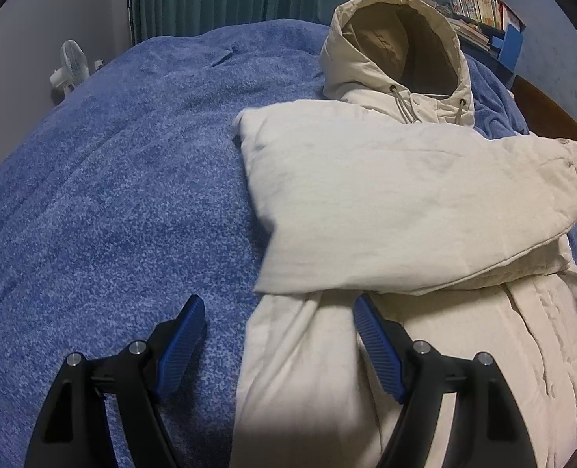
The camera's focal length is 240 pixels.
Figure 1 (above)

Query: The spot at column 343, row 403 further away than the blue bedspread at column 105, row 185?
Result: No
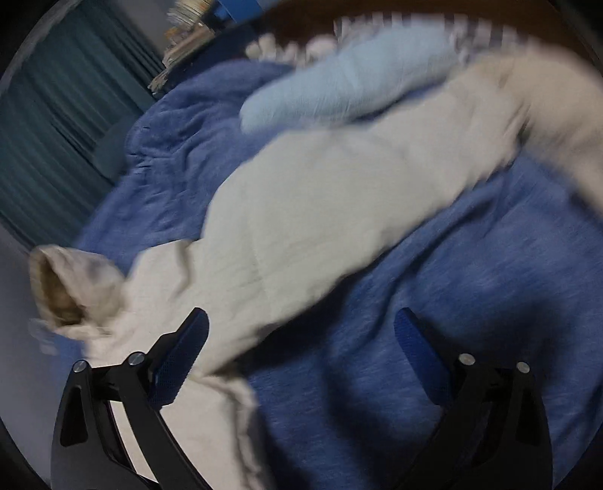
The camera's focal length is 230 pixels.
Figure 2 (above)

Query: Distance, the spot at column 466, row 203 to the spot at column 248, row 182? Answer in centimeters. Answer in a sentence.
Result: The real-world distance between the spot at column 466, row 203 and the spot at column 248, row 182 is approximately 17.5cm.
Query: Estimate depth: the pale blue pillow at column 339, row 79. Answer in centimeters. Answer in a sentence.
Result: From where the picture was taken, the pale blue pillow at column 339, row 79 is about 29.1cm away.
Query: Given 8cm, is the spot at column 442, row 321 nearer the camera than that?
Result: No
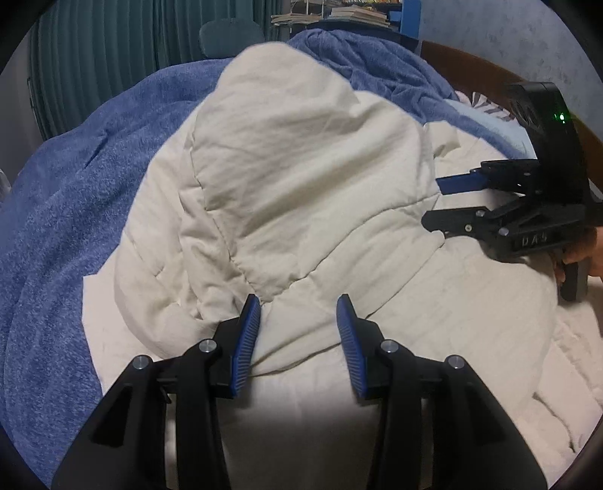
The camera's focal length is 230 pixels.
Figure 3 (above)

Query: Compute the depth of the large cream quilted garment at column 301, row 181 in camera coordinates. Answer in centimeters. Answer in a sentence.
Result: The camera depth at the large cream quilted garment at column 301, row 181 is 12.9cm.
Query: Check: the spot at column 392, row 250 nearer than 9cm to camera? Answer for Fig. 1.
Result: No
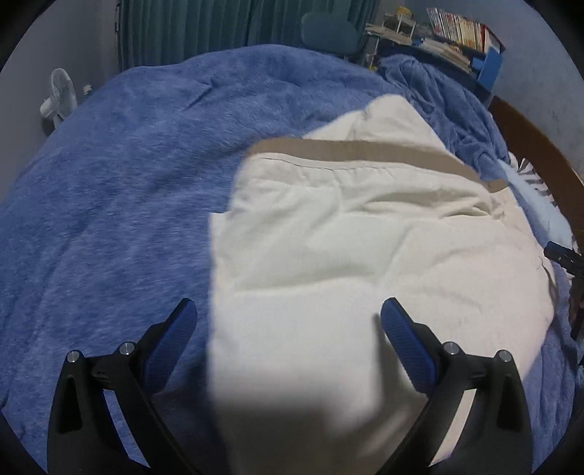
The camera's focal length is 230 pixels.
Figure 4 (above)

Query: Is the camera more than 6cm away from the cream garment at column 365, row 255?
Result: Yes
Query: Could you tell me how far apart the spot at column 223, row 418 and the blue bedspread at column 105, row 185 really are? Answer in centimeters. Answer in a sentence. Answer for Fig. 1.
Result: Between the spot at column 223, row 418 and the blue bedspread at column 105, row 185, the distance is 22.0cm.
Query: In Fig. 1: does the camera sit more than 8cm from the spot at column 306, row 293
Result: Yes
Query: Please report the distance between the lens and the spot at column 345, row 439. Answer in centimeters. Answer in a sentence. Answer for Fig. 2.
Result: The distance between the lens and the spot at column 345, row 439 is 10.3cm.
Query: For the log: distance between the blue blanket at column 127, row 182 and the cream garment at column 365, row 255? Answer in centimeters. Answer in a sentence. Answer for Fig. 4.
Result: The segment joining the blue blanket at column 127, row 182 and the cream garment at column 365, row 255 has a length of 25.1cm.
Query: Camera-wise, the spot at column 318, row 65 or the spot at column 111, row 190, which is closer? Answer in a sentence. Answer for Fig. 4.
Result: Comparing the spot at column 318, row 65 with the spot at column 111, row 190, the nearer to the camera is the spot at column 111, row 190.
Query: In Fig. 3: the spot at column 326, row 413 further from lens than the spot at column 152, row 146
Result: No
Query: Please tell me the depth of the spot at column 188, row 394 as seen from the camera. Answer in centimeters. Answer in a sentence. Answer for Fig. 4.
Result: The spot at column 188, row 394 has a depth from the camera of 11.7cm.
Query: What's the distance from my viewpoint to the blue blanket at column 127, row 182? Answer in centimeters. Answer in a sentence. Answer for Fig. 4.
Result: From where the picture was taken, the blue blanket at column 127, row 182 is about 20.1cm away.
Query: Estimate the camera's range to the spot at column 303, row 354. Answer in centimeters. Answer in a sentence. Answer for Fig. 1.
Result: Measured from the camera, the spot at column 303, row 354 is 10.2cm away.
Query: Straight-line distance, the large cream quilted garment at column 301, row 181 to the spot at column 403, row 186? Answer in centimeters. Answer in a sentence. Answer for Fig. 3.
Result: The vector from the large cream quilted garment at column 301, row 181 to the spot at column 403, row 186 has a length of 7.5cm.
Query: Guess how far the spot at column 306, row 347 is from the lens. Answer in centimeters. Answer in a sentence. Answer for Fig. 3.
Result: Along the camera's viewing axis, the spot at column 306, row 347 is 10.0cm out.
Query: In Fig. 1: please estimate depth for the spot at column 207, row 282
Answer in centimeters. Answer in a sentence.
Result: The spot at column 207, row 282 appears at a camera distance of 15.4cm.
